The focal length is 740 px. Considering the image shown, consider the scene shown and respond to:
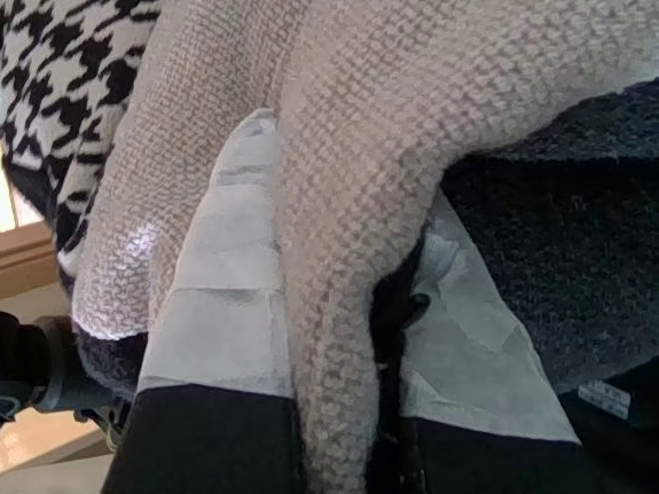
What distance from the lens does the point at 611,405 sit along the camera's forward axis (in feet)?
1.974

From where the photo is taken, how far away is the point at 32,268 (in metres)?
1.491

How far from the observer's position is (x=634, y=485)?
0.668 m

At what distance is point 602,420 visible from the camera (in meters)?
0.686

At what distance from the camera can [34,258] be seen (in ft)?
4.848
